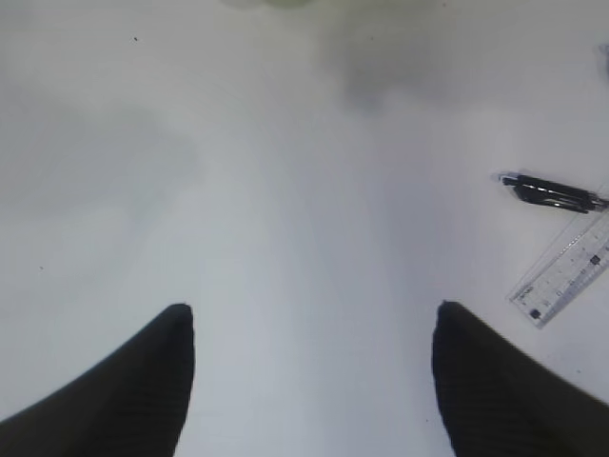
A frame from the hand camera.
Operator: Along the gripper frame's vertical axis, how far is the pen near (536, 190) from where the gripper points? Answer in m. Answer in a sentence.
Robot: The TCP, moving up or down in the end effector's frame to center on the pen near (536, 190), needs to go 0.020 metres down.
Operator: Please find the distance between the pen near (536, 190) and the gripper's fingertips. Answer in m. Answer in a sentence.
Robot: The Euclidean distance from the gripper fingertips to the pen near (536, 190) is 0.231 metres.
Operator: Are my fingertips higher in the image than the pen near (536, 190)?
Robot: No.
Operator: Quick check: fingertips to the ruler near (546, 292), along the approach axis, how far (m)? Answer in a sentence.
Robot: The ruler near (546, 292) lies ahead of the gripper tips, along the gripper axis, by 0.166 metres.
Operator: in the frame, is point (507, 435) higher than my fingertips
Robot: No.
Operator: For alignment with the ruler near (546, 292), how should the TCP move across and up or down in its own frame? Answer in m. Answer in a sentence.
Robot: Aligning the claw with the ruler near (546, 292) in the tool frame takes 0.153 metres to the right and 0.084 metres down.
